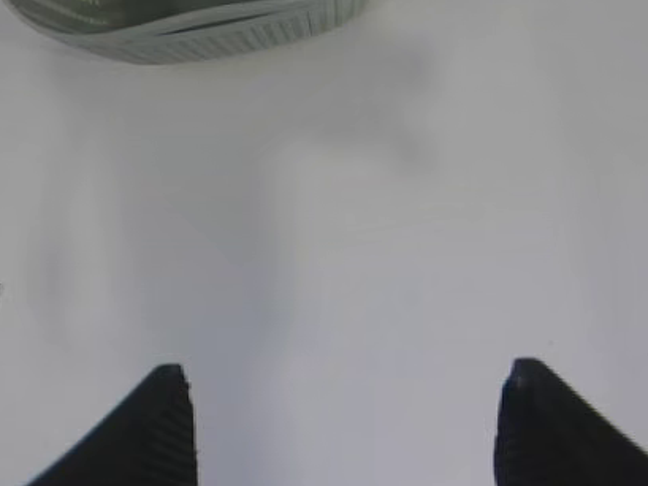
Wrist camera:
Need depth of pixel x=181, y=141 from the camera.
0.362 metres
From the camera, how far is pixel x=62, y=269?
0.366 metres
Tell me how far into the scene pixel x=491, y=391 sits, measured from the camera.
0.348 metres
What depth would a depth sensor at the camera report for pixel x=125, y=197?
0.364 metres
